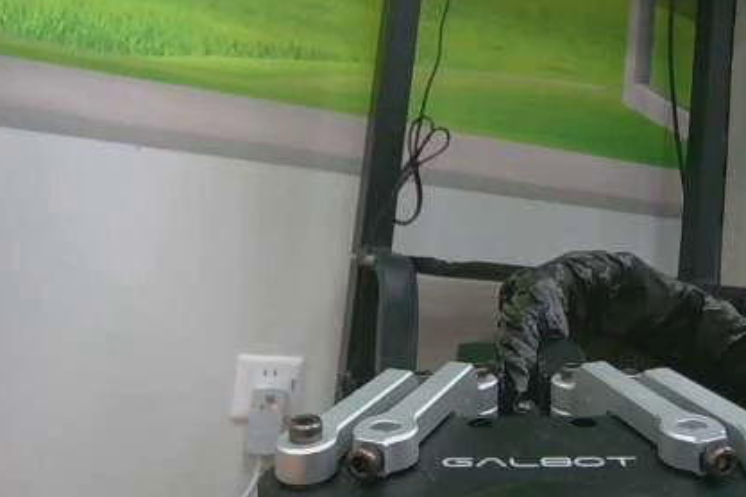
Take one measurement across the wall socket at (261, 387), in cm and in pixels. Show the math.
Physical size: about 7.9 cm
Edges: (236, 386), (298, 389)
Size in the image = sqrt((298 - 236)^2 + (389 - 386)^2) = 62 px
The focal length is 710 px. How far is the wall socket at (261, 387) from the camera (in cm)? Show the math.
Depth = focal length * physical size / size in the image = 710 * 7.9 / 62 = 90.5 cm
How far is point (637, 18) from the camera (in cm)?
119.2
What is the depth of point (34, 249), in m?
0.840
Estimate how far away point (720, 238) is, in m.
1.084
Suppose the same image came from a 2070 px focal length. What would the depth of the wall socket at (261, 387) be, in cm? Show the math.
Depth = focal length * physical size / size in the image = 2070 * 7.9 / 62 = 263.8 cm
